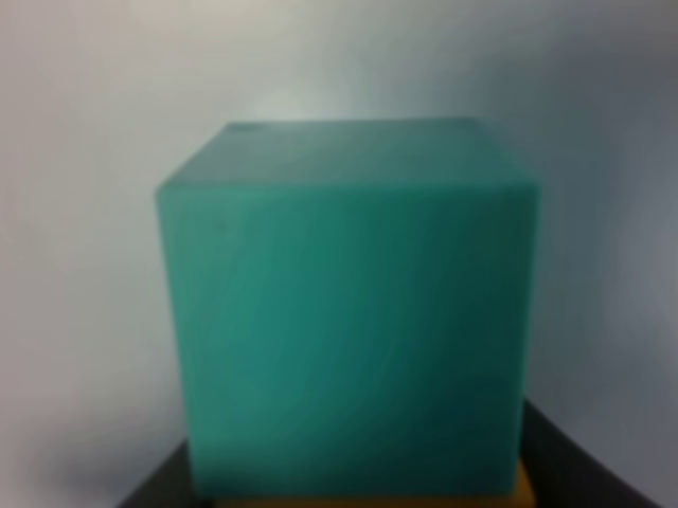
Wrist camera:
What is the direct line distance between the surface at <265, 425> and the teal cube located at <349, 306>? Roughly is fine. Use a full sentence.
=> Taking depth into account, the surface at <265, 425> and the teal cube located at <349, 306> are 2 centimetres apart.
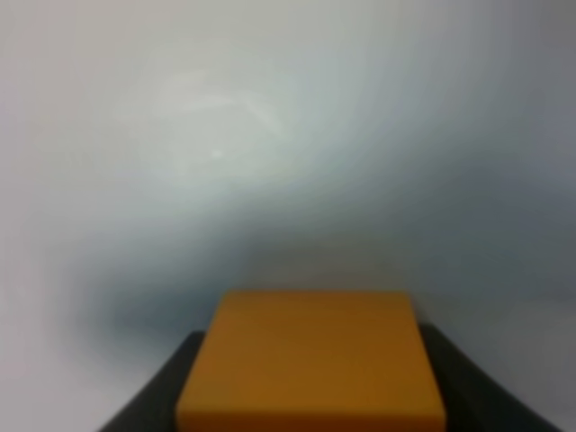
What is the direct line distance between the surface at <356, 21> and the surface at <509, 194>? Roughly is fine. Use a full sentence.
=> Taking depth into account, the surface at <356, 21> and the surface at <509, 194> are 4 centimetres apart.
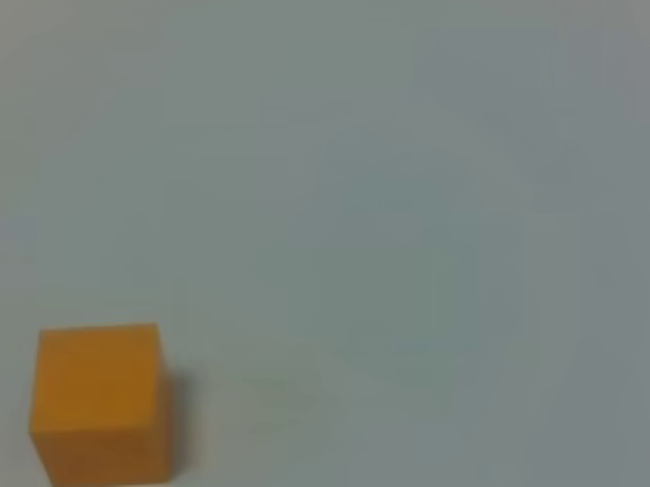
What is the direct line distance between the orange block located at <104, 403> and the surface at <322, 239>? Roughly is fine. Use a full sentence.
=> Taking depth into account, the orange block located at <104, 403> and the surface at <322, 239> are 13 centimetres apart.
